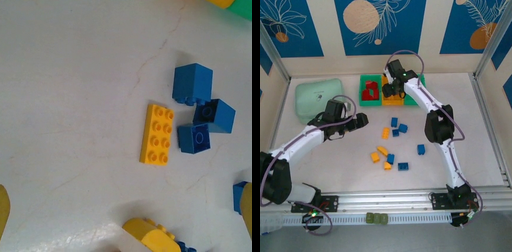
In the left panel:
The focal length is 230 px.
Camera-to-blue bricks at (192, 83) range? 257 millimeters
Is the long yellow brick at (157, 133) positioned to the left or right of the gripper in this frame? right
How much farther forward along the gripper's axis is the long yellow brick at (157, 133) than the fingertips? 147 millimeters
